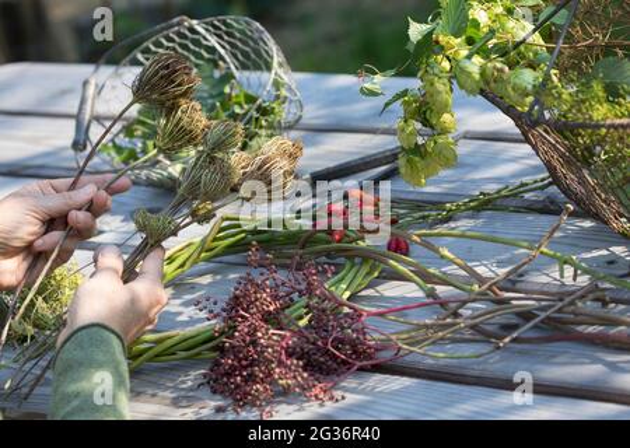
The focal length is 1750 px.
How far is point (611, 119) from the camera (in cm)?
163.3
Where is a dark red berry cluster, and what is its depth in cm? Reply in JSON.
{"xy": [286, 336], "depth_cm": 162.3}
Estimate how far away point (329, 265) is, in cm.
186.9
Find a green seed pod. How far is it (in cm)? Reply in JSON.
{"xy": [165, 80], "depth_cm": 176.7}
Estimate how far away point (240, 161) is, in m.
1.765
